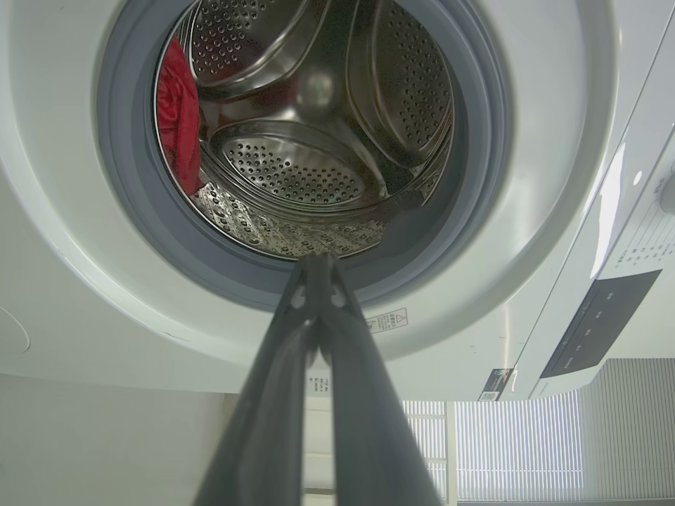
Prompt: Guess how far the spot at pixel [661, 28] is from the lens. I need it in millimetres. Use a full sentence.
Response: The distance from the camera to the spot at pixel [661, 28] is 224 mm.

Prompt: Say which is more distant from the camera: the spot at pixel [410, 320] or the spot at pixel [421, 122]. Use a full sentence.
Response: As for the spot at pixel [410, 320] and the spot at pixel [421, 122], the farther away is the spot at pixel [421, 122].

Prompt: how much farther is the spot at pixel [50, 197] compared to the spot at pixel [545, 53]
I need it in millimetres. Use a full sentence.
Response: Depth-wise, the spot at pixel [50, 197] exceeds the spot at pixel [545, 53] by 66 mm.

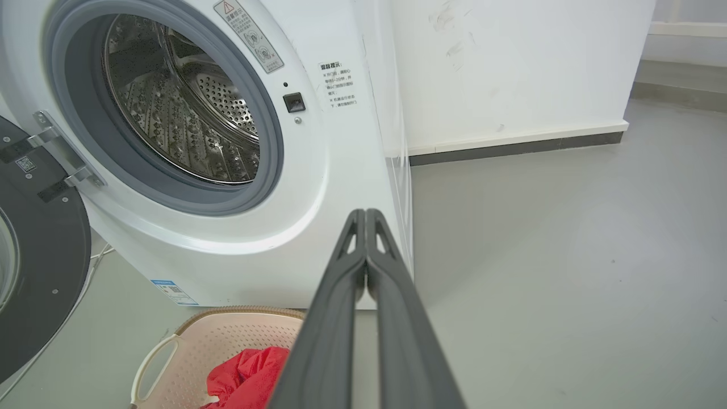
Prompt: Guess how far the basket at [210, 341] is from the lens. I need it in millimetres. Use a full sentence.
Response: The distance from the camera to the basket at [210, 341] is 564 mm.

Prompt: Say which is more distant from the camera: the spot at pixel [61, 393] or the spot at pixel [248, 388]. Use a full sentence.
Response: As for the spot at pixel [61, 393] and the spot at pixel [248, 388], the farther away is the spot at pixel [61, 393].

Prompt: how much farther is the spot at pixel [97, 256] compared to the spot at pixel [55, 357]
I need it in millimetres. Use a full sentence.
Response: Depth-wise, the spot at pixel [97, 256] exceeds the spot at pixel [55, 357] by 300 mm.

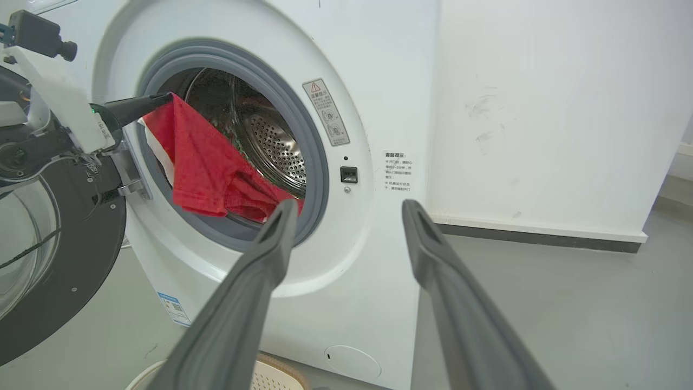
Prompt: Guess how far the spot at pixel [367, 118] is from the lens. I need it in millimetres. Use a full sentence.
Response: The distance from the camera to the spot at pixel [367, 118] is 292 mm.

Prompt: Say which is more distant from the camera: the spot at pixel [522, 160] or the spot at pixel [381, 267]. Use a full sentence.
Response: As for the spot at pixel [522, 160] and the spot at pixel [381, 267], the farther away is the spot at pixel [522, 160].

